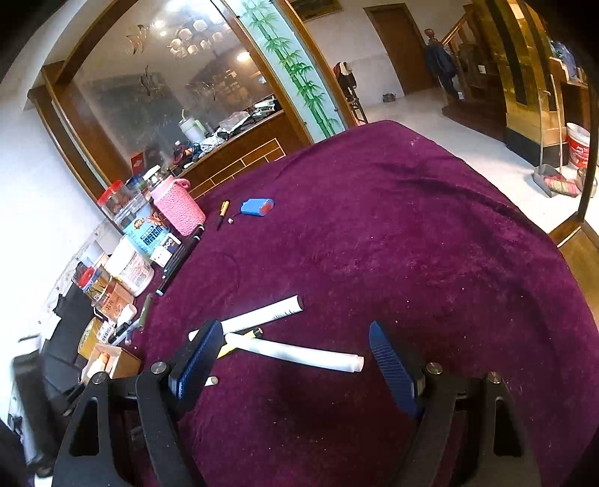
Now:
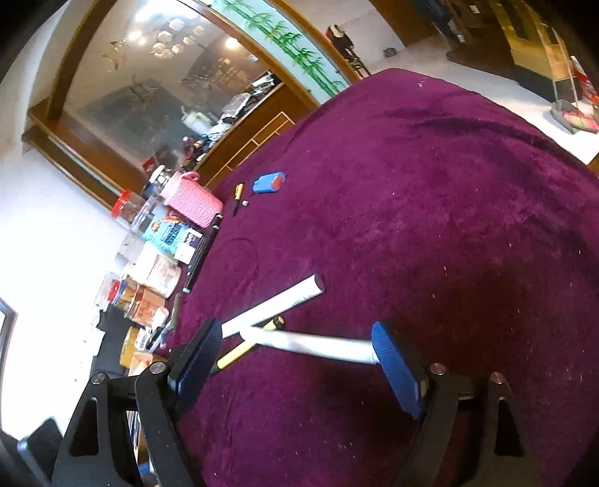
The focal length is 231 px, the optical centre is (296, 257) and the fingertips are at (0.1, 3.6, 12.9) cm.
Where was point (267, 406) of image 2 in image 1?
[241, 406]
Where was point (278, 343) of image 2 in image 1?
[263, 349]
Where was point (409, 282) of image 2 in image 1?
[377, 310]
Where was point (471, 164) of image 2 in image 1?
[442, 222]
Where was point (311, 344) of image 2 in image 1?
[292, 352]
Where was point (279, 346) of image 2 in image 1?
[264, 352]
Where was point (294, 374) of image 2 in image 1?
[268, 378]
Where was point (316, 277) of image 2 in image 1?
[298, 297]
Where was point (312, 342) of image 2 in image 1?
[292, 350]
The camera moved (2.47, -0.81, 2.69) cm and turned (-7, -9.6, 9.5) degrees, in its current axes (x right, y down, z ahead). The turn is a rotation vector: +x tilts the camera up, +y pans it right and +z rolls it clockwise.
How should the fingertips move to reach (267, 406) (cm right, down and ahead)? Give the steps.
Same point in image 1: (241, 406)
Lens distortion: significant, but it mostly cancels in the depth
Without the rotation = (241, 406) rotated by (7, 9.6, -9.5) degrees = (304, 370)
Parallax in x = 304 - 267 = 37 px
Pixels from centre = 304 - 296 = 8 px
Depth = (focal length · move right - pixels from centre · move ahead) / parallax = (231 · 2.47 - 8 · 2.69) / 37 = (570.57 - 21.52) / 37 = 549.05 / 37 = 14.8 cm
Right of the camera ≈ -2.2 cm
Down from the camera ≈ 11.3 cm
Offset = (right, down, depth) - fingertips = (-2.2, 11.3, 14.8) - (0.1, 3.6, 12.9) = (-2.3, 7.7, 1.9) cm
Between the fingers? no
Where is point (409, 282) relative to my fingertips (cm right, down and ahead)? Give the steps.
Same point in image 1: (377, 310)
Lens distortion: too large to triangulate
Estimated depth ≈ 13.6 cm
Right of the camera ≈ 7.3 cm
Down from the camera ≈ 1.6 cm
Offset = (right, down, depth) - fingertips = (7.3, 1.6, 13.6) - (0.1, 3.6, 12.9) = (7.2, -2.0, 0.7) cm
Between the fingers? no
